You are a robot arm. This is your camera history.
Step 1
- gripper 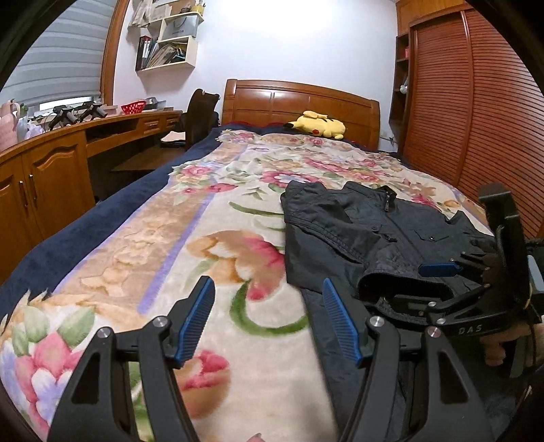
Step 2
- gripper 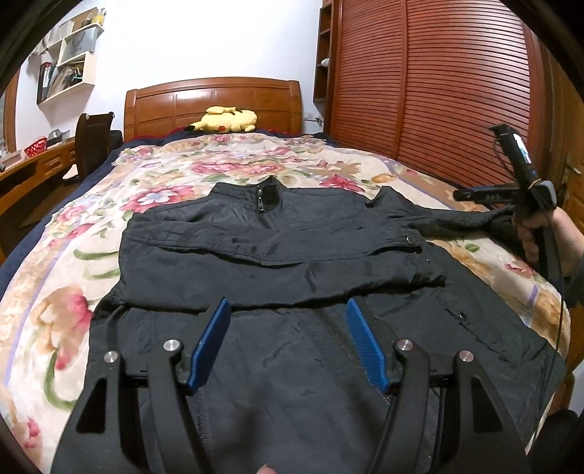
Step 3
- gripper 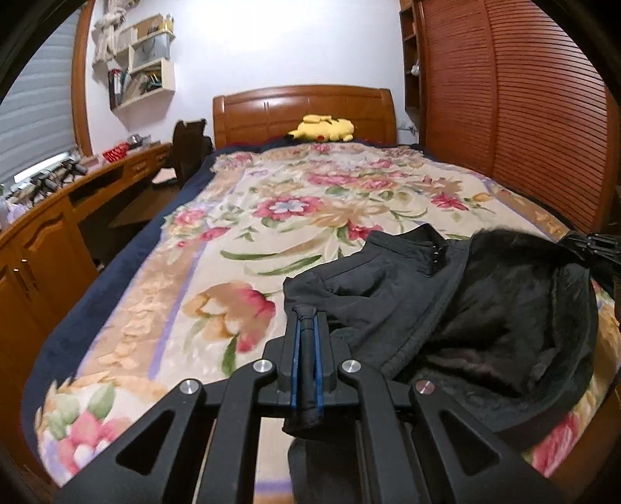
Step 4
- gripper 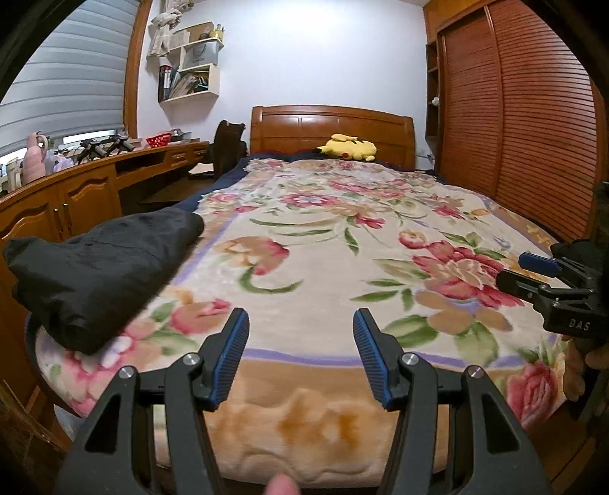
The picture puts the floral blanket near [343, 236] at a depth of 0.53 m.
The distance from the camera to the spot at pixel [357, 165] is 1.60 m.
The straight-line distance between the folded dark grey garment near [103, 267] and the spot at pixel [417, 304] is 0.45 m.
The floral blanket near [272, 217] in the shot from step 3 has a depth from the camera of 0.64 m.
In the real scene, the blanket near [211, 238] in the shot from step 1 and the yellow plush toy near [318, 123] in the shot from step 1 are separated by 1.49 m, point to point.
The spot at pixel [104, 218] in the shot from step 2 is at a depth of 0.41 m.
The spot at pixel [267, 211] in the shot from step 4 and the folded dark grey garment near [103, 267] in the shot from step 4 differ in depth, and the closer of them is the folded dark grey garment near [103, 267] in the shot from step 4.
